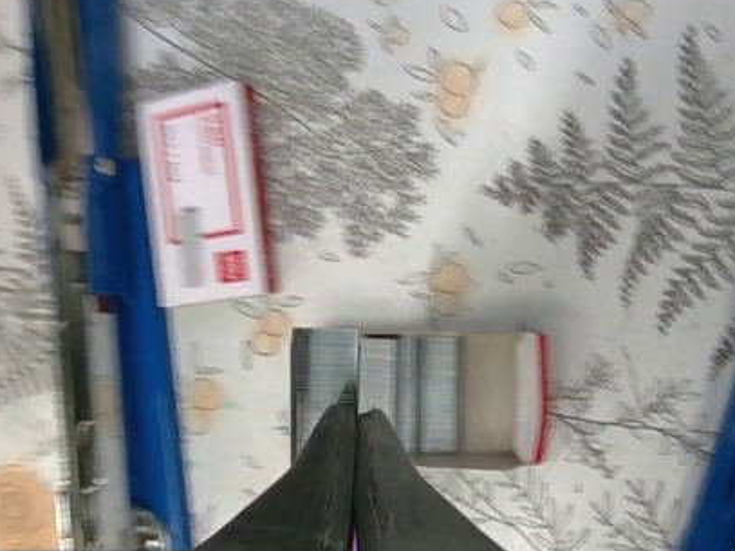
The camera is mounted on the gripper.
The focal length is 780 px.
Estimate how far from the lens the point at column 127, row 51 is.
Approx. 28.0cm
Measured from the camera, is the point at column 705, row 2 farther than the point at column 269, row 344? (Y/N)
N
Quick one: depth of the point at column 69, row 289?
Approx. 25.2cm
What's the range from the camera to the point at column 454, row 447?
Approx. 23.0cm
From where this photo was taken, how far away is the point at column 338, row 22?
Approx. 25.4cm
